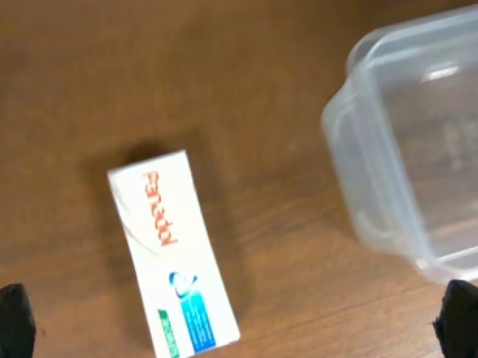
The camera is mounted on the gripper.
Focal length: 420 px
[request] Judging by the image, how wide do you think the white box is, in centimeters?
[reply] 4.7 centimeters
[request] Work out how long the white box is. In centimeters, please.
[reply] 11.9 centimeters
